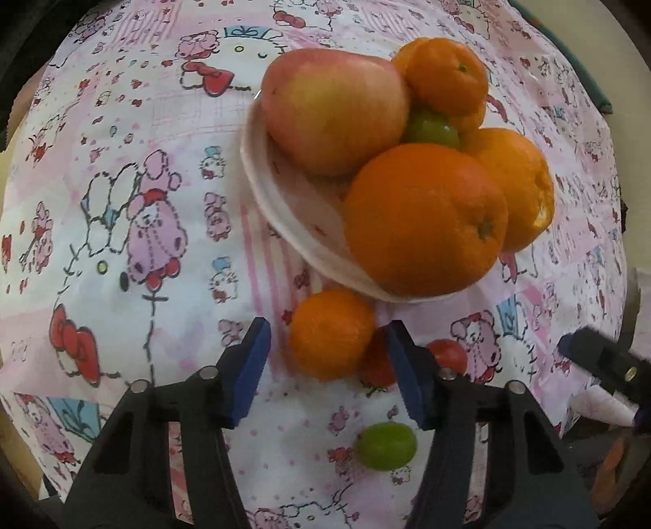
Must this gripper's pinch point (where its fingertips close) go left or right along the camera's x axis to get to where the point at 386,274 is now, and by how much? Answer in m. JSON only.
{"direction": "right", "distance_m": 0.024}

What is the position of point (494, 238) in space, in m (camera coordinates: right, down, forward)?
(0.065, -0.009, 0.081)

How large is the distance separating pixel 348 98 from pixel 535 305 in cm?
25.0

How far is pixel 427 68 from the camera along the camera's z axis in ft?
0.28

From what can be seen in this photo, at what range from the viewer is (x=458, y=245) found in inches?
3.01

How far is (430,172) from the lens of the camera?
0.260ft

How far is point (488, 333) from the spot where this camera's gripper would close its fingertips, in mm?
133

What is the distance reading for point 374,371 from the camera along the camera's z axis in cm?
12.1

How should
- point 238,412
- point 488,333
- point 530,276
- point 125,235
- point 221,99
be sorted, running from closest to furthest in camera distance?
point 238,412 → point 125,235 → point 221,99 → point 488,333 → point 530,276

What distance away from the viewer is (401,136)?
0.11m

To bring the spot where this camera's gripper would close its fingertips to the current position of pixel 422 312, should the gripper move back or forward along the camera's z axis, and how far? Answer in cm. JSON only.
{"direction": "forward", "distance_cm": 2.4}

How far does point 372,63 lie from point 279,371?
15.8 cm

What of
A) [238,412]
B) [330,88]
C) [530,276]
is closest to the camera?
[238,412]

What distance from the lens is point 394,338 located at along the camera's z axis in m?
0.10

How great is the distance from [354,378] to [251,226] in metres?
0.10

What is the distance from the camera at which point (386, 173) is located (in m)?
0.09

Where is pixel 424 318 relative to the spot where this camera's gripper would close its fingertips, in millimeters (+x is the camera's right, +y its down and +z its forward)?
(64, 3, 24)

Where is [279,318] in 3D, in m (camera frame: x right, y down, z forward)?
(-0.025, 0.030, 0.127)

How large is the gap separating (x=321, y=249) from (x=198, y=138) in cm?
10.8

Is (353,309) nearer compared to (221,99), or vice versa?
(353,309)

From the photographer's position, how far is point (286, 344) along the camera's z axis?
12.5cm

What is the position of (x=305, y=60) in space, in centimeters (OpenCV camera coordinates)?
(-1.0, -9.0, 8.6)

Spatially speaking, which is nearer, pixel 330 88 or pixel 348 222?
pixel 330 88

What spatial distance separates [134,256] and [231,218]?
0.06 meters

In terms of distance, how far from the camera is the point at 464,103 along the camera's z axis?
0.09 m

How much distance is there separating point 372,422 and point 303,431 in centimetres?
4.4
